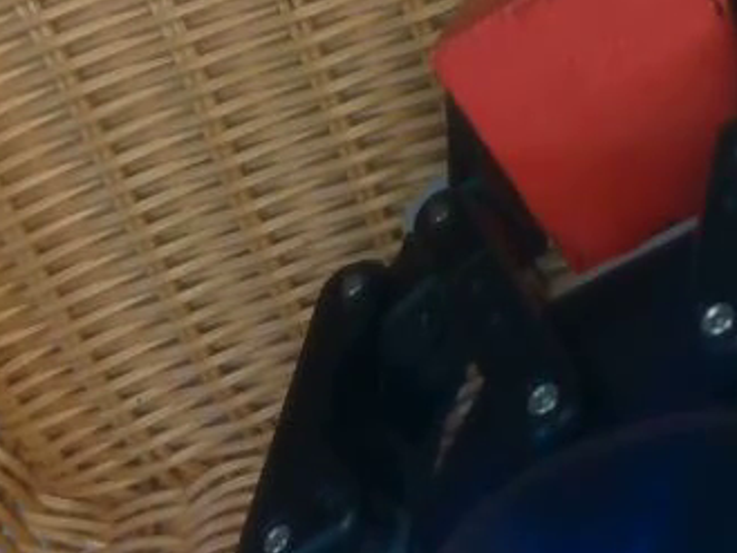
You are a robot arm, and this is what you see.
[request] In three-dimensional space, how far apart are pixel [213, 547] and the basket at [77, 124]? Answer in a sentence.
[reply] Taking depth into account, pixel [213, 547] and the basket at [77, 124] are 9.7 cm apart.
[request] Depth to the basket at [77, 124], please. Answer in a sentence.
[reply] The basket at [77, 124] sits 29.7 cm from the camera.
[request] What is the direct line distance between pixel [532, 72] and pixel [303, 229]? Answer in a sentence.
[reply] The vector from pixel [532, 72] to pixel [303, 229] has a length of 12.1 cm.
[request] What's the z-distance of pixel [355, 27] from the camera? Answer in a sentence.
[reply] Relative to the camera, pixel [355, 27] sits at a depth of 28.5 cm.
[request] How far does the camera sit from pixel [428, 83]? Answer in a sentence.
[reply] The distance from the camera to pixel [428, 83] is 28.6 cm.
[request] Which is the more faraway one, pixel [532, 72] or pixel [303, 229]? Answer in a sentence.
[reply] Of pixel [532, 72] and pixel [303, 229], the camera is farther from pixel [303, 229].
